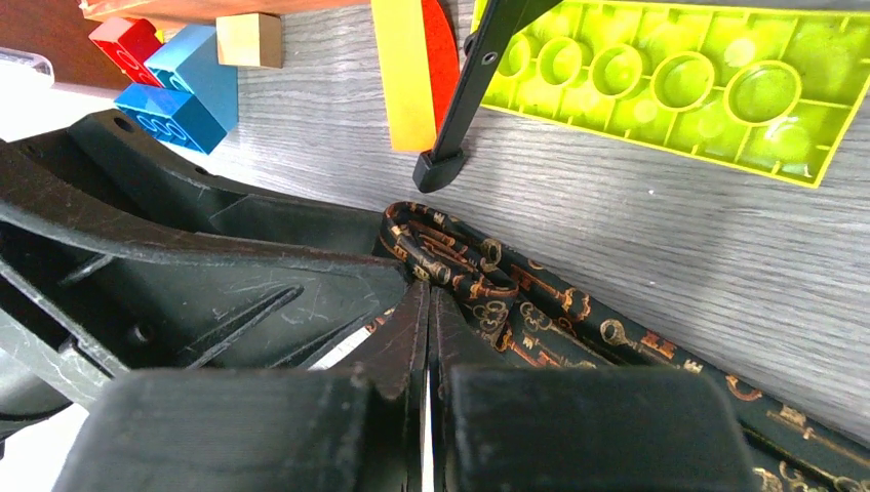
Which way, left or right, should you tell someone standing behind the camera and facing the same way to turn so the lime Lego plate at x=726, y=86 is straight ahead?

right

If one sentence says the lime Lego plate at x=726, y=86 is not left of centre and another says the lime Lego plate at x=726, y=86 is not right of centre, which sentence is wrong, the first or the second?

the second

